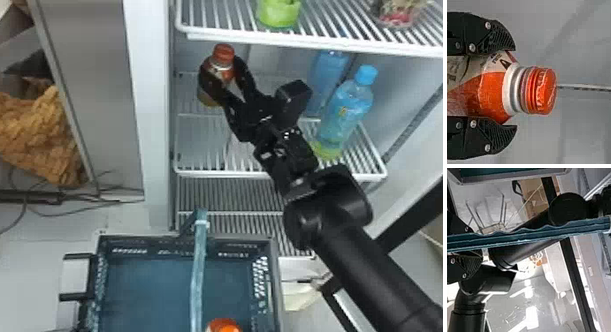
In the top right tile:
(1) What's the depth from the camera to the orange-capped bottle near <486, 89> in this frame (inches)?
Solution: Depth: 6.2 in.
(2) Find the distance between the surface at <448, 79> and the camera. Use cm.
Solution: Approximately 16.9 cm.
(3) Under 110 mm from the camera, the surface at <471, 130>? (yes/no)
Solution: no
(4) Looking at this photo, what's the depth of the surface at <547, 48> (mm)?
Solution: Looks like 280 mm.
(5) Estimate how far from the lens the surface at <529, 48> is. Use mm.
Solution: Approximately 287 mm.
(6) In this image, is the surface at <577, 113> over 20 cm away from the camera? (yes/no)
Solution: yes
